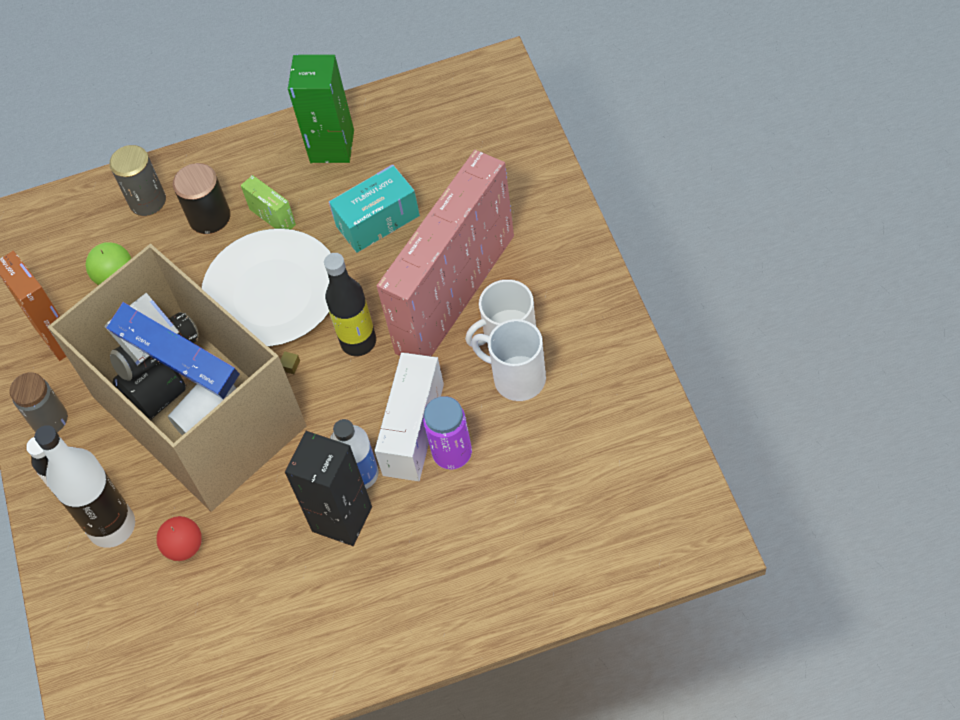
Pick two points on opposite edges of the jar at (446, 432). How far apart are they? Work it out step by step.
True size ~ 5.8 cm
Endpoints: (428, 437), (466, 428)
Size in pixels = sqrt((466 - 428)**2 + (437 - 428)**2) = 39 px
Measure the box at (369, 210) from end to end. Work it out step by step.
True size ~ 14.0 cm
Endpoints: (338, 229), (410, 187)
Size in pixels = sqrt((410 - 338)**2 + (229 - 187)**2) = 83 px
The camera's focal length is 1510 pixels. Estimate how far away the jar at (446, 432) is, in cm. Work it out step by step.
Depth = focal length * true size / size in pixels = 1510 * 5.8 / 39 = 224.6 cm
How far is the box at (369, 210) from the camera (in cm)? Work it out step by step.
Depth = focal length * true size / size in pixels = 1510 * 14.0 / 83 = 254.7 cm
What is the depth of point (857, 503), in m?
2.934
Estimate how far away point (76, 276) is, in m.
2.562
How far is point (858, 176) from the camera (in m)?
3.323
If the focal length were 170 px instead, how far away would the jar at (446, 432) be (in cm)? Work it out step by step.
Depth = focal length * true size / size in pixels = 170 * 5.8 / 39 = 25.3 cm
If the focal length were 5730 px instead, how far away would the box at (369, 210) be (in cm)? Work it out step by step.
Depth = focal length * true size / size in pixels = 5730 * 14.0 / 83 = 966.5 cm
